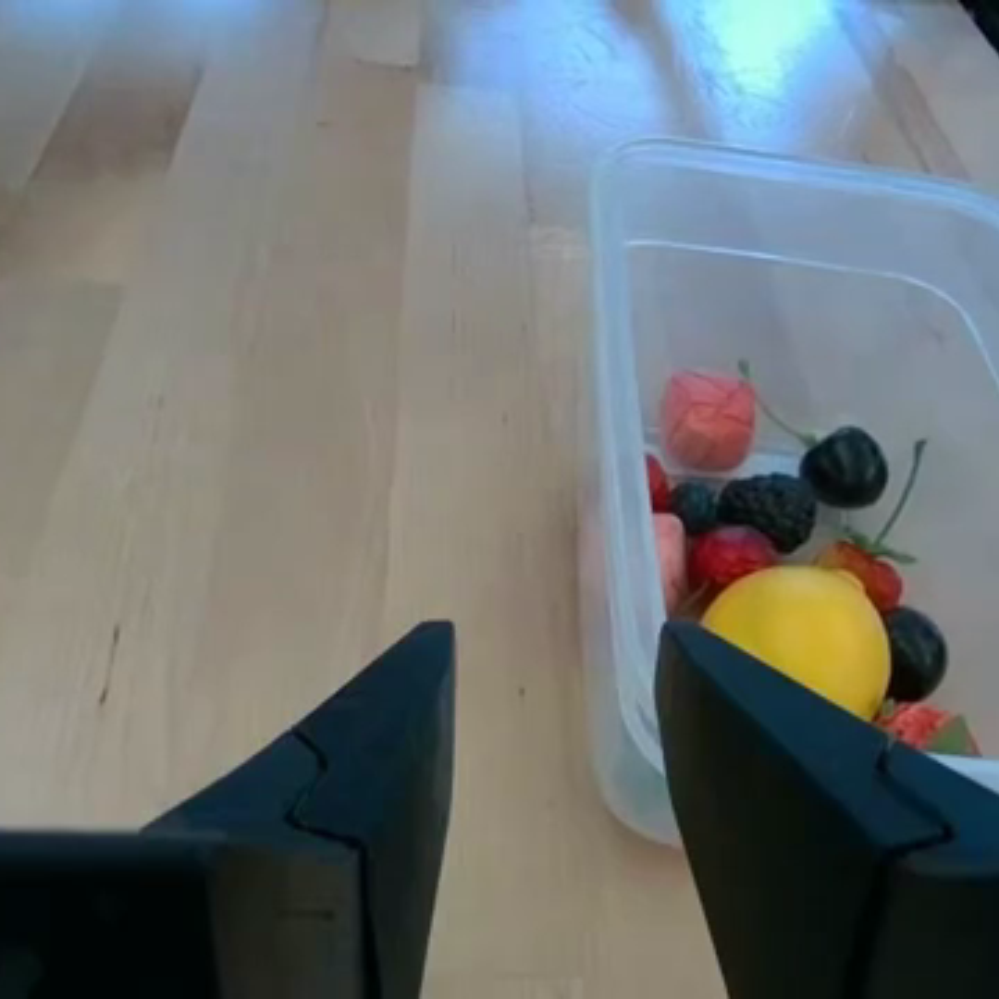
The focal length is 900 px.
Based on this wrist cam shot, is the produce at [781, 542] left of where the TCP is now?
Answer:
no
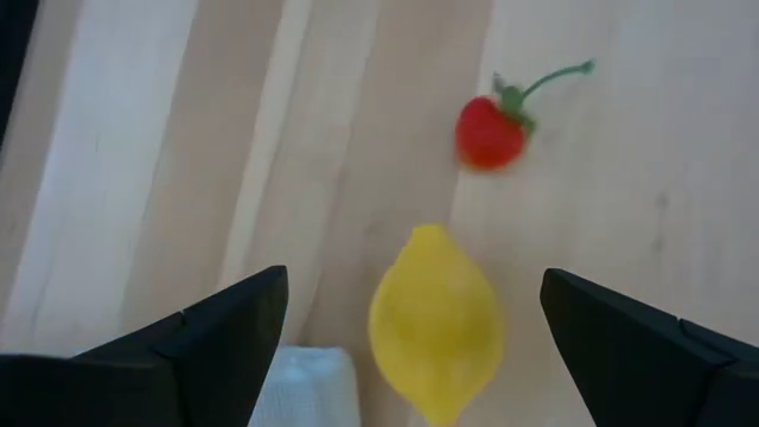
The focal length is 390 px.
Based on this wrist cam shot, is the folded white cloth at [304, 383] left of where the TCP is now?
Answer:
yes
